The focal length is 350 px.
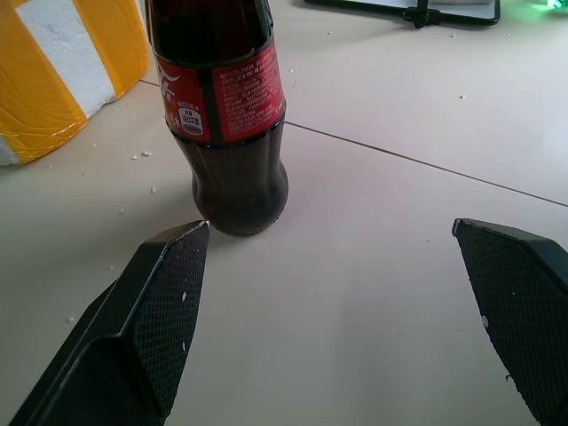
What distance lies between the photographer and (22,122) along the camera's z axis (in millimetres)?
225

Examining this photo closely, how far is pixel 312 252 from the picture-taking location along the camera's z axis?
7.87 inches

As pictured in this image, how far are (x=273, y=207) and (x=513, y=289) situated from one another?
0.472 feet

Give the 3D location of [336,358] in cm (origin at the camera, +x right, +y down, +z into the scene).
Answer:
(2.6, 6.8, 16.2)

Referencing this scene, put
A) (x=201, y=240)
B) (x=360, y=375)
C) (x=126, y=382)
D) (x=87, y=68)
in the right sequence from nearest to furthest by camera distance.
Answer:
(x=126, y=382) → (x=201, y=240) → (x=360, y=375) → (x=87, y=68)

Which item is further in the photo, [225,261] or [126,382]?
[225,261]

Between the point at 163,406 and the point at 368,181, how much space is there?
192mm

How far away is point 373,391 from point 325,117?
0.624 feet

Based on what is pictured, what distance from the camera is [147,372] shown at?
2.40 inches

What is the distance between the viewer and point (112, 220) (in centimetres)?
21.4

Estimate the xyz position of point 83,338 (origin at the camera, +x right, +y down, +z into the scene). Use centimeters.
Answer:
(-3.2, 2.0, 5.6)

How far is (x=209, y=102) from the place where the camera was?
0.139 metres

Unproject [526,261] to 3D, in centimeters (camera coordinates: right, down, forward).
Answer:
(5.0, 1.0, 7.1)

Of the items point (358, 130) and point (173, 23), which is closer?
point (173, 23)

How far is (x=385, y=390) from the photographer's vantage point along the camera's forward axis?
0.150m

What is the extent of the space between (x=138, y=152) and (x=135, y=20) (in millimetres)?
112

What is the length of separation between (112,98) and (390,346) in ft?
0.887

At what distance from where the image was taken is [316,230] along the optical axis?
0.209m

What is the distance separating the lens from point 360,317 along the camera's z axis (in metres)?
0.174

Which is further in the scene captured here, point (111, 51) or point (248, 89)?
point (111, 51)

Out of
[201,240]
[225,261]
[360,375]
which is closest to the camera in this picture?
[201,240]

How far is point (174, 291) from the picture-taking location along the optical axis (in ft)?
0.241

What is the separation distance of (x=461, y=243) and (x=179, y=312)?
7.9cm
